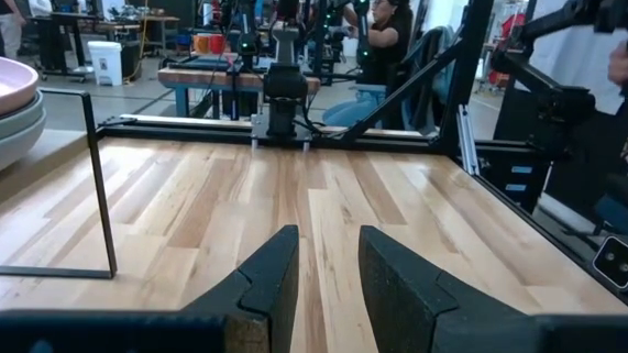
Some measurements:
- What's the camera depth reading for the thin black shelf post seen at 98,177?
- Around 0.301 meters
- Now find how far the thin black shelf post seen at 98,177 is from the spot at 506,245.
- Around 0.470 meters
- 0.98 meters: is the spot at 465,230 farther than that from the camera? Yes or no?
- No
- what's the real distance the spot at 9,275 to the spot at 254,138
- Around 0.477 meters
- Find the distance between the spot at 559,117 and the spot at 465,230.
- Around 0.484 meters
